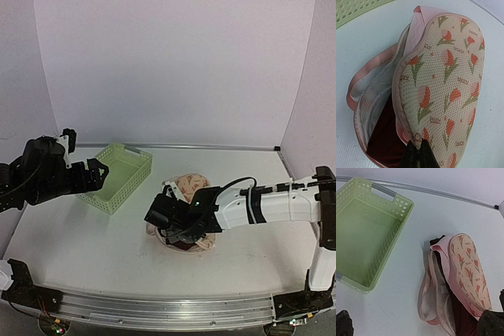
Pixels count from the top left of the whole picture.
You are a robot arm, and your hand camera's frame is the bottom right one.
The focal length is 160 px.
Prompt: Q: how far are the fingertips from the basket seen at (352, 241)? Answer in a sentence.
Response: Distance is 35.5 centimeters.

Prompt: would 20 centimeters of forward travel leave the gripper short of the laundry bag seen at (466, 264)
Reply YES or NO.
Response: YES

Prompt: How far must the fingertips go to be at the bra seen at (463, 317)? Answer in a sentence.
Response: The bra seen at (463, 317) is 30.4 centimeters away.

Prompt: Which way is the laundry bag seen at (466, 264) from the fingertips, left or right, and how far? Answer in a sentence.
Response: It comes to 13.7 centimeters to the right.

